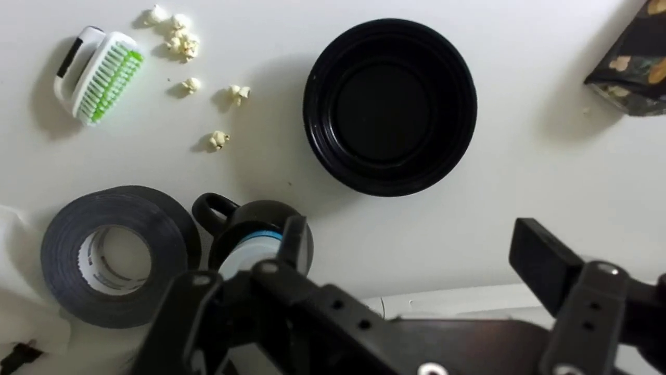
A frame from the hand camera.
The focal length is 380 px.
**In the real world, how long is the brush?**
It comes to about 101 millimeters.

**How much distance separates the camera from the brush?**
Approximately 397 millimeters.

